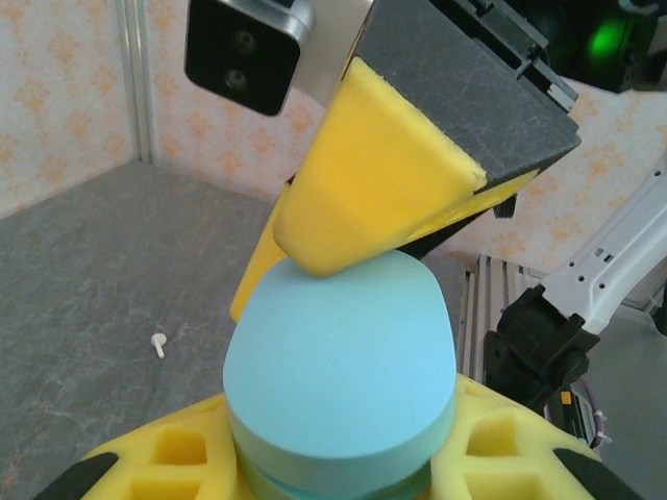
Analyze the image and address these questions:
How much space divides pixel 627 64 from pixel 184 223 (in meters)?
0.64

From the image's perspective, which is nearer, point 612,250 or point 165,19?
point 612,250

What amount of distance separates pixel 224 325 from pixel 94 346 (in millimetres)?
147

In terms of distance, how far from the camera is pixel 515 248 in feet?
2.43

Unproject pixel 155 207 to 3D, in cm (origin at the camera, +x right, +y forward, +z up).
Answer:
(-30.3, 71.8, 7.6)

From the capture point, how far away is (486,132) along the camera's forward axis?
79 mm

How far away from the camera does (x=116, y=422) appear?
15.63 inches

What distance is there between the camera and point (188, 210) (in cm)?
72.5

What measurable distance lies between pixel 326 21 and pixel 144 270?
522 mm

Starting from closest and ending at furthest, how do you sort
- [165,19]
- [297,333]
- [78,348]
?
1. [297,333]
2. [78,348]
3. [165,19]

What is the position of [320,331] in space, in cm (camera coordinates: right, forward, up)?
(-0.1, 7.1, -1.4)

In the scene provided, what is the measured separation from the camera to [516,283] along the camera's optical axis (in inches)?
27.68

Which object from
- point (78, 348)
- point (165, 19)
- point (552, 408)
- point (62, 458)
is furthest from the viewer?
point (165, 19)

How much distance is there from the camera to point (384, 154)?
0.248 ft

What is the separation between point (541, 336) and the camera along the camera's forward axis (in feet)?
1.34

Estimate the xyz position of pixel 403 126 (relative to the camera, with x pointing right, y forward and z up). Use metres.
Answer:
(0.014, 0.074, 0.023)

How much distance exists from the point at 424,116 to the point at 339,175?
0.062 ft

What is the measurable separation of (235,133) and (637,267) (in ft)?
2.25

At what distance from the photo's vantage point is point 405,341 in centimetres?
7.0

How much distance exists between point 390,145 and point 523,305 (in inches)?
16.18

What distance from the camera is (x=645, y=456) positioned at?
469mm

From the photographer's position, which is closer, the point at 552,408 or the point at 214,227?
the point at 552,408
